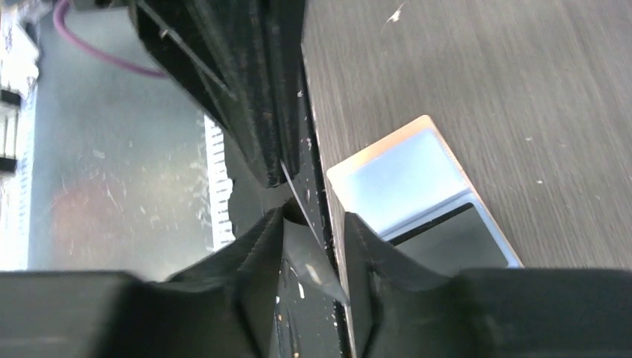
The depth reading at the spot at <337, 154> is 31 cm.
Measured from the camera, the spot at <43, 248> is 46 cm away.
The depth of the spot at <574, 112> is 24 cm.
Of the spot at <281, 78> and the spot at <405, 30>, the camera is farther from the spot at <405, 30>.
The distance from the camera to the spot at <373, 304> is 6 cm.
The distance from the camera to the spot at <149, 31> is 12 cm.
